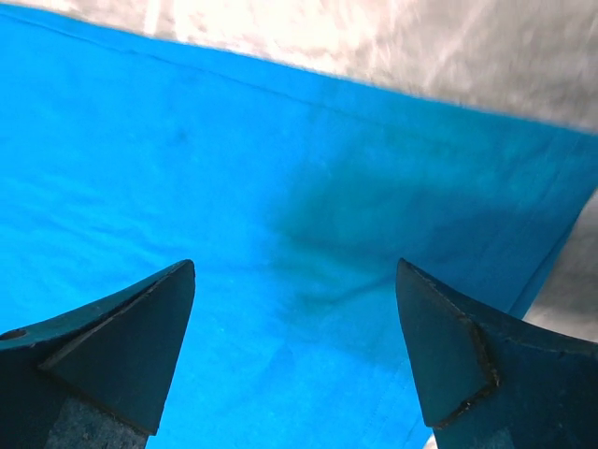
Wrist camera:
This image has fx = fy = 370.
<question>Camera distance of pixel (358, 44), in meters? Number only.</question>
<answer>0.140</answer>
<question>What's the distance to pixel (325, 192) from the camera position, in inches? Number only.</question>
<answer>6.3</answer>
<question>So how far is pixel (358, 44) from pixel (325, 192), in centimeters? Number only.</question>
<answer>6.0</answer>
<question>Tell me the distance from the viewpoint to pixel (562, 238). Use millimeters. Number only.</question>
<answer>141</answer>
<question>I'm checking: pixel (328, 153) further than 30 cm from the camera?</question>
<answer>Nope.</answer>
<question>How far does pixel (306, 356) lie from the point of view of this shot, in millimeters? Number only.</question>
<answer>193</answer>
